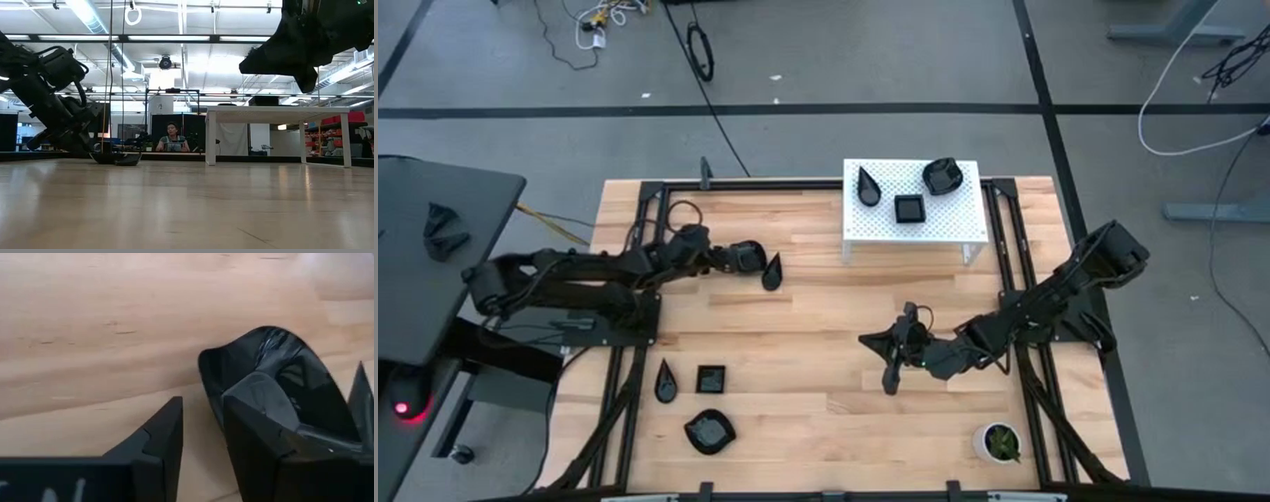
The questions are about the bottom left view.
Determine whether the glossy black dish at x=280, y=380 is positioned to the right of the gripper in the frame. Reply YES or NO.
YES
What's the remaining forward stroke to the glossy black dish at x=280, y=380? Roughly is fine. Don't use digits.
Four centimetres
